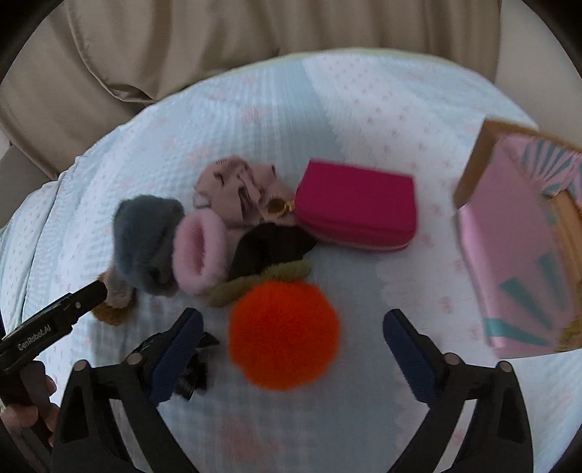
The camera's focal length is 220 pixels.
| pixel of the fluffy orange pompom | (x=284, y=333) |
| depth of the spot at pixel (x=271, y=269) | 14.3 cm |
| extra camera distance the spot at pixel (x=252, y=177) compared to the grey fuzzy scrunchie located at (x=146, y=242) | 5.4 cm |
